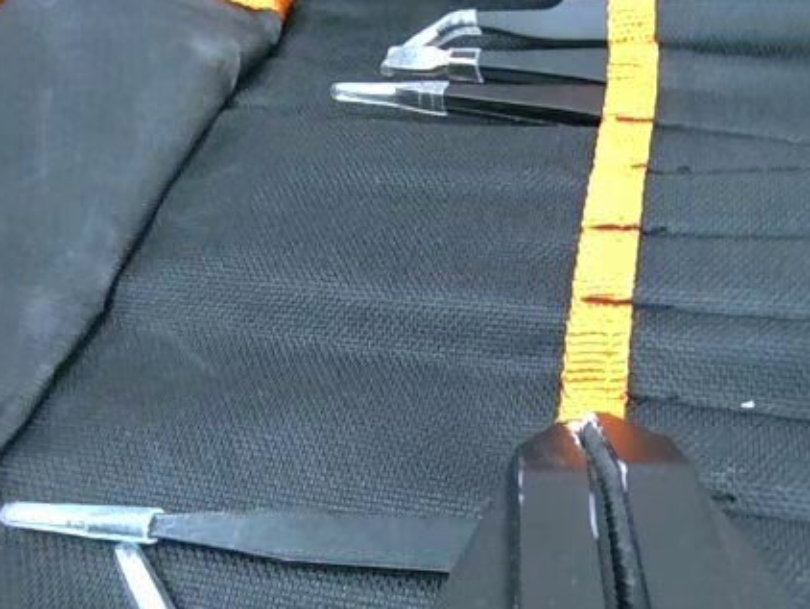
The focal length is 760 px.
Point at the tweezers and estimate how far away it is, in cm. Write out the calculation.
Location: (507, 102)
Endpoints: (334, 98), (601, 105)
Size in the image = √((601 − 334)² + (105 − 98)²) = 267 px
Physical size ≈ 5.6 cm
Depth = focal length × physical size ÷ size in the image = 760 × 5.6 ÷ 267 = 15.9 cm
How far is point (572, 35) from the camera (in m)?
0.162
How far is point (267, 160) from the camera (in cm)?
14.9
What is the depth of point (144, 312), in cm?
12.9
